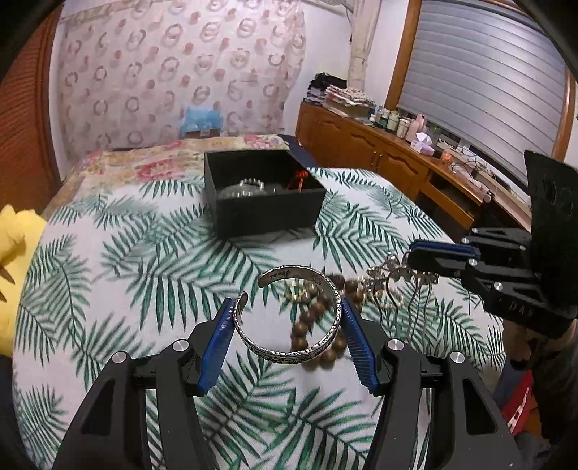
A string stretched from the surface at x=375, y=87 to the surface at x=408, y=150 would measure 100.9 cm.
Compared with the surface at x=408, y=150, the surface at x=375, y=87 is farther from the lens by 44.3 cm.
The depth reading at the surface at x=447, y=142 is 126.0 cm.
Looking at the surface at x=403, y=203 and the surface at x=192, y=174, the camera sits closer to the surface at x=403, y=203.
